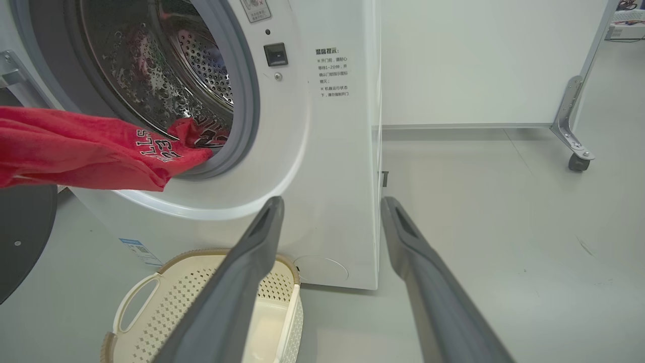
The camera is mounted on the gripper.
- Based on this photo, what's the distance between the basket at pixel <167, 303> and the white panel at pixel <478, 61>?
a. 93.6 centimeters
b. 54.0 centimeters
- a
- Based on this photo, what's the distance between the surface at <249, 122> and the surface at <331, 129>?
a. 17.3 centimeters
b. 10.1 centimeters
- b
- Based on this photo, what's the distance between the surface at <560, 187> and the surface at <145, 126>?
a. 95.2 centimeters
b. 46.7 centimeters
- a
